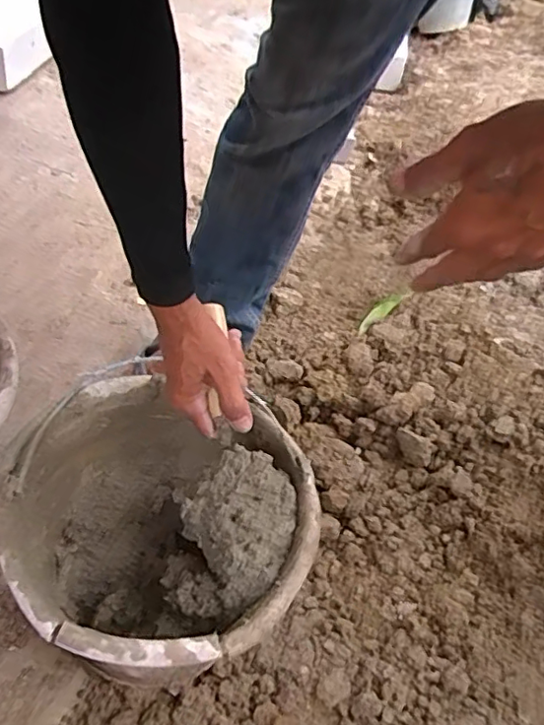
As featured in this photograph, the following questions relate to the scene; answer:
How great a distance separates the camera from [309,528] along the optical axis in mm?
509

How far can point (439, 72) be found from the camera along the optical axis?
1.586 m

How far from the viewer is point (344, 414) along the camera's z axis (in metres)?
0.806

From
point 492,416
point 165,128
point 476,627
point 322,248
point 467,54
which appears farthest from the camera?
point 467,54

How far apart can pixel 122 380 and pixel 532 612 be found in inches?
18.59

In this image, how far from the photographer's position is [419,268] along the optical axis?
1012mm

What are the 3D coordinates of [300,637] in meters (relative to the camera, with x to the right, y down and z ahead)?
(0.029, 0.291, 0.603)

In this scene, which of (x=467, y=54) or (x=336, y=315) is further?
(x=467, y=54)

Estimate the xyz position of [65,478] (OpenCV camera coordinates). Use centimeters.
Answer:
(-21.4, 12.0, 58.3)

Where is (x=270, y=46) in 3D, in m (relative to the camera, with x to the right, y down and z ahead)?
(-0.002, -0.272, 0.509)

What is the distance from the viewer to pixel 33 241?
958 mm

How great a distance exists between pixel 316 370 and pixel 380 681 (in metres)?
0.430

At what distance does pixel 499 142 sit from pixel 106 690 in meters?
0.588

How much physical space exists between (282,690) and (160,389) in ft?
1.072

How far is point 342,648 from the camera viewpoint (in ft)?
1.905

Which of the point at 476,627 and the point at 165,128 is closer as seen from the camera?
the point at 165,128

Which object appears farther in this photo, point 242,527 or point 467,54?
point 467,54

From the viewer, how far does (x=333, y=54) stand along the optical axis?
19.20 inches

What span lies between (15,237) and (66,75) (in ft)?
2.008

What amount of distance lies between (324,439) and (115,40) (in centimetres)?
53.0

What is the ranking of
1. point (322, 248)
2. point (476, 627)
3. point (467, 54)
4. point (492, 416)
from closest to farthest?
point (476, 627) < point (492, 416) < point (322, 248) < point (467, 54)

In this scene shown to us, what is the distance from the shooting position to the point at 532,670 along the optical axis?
536 millimetres

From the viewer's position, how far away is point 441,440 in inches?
29.08
